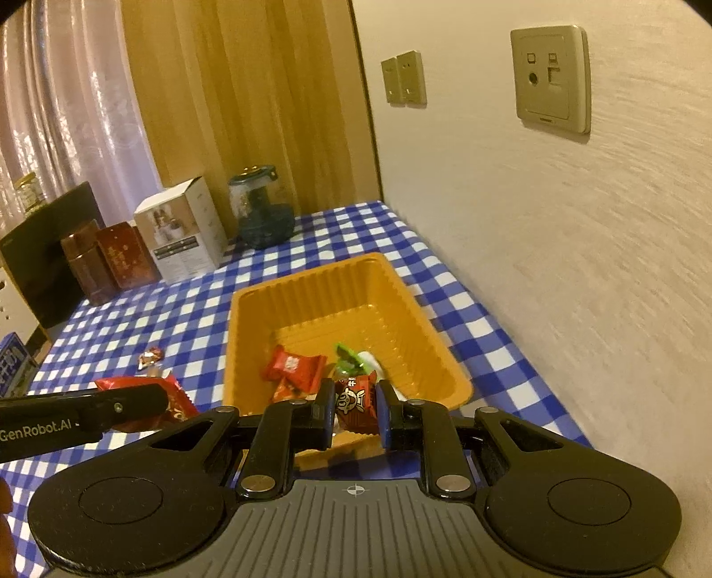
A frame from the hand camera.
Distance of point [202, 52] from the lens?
Estimated at 49.9 cm.
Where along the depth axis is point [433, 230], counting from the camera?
55.1 cm.
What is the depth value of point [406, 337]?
Somewhere near 36.8 cm.
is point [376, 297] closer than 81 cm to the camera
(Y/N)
Y
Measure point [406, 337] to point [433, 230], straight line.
The distance is about 25.9 cm.
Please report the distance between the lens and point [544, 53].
Point [544, 53] sits about 16.7 cm away.
